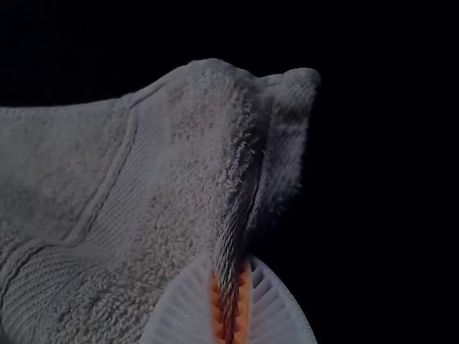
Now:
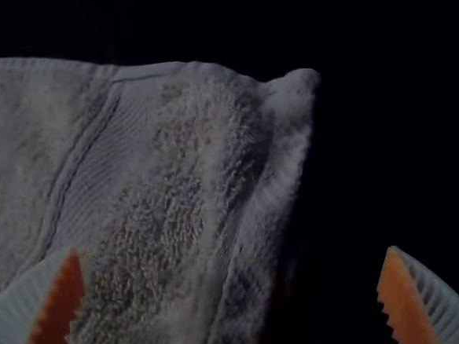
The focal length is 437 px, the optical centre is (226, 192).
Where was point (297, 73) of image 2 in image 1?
moved
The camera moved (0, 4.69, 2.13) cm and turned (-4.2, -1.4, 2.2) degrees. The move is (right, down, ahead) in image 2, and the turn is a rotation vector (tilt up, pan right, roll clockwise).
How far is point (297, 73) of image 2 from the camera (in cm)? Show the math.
In image 1: it moved, so can't triangulate
Estimated depth ≈ 16.3 cm
